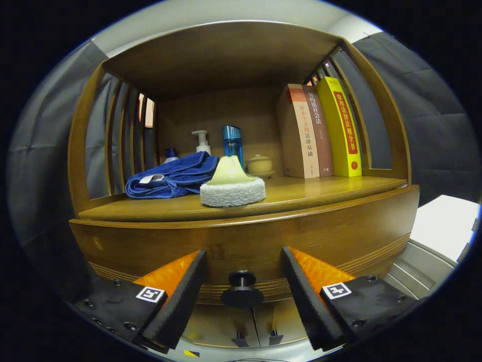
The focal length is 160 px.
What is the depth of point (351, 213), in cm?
15.0
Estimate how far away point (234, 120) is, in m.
0.536
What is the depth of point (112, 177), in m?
0.292
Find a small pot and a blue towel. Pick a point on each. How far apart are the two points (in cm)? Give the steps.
Small pot: pixel (259, 164), depth ≈ 46.1 cm
Blue towel: pixel (186, 172), depth ≈ 30.2 cm
Gap across the image ≈ 16.4 cm
Depth gap = 46.1 - 30.2 = 15.9 cm
Total distance = √(gap across the image² + depth gap²) = √(16.4² + 15.9²) = 22.8 cm
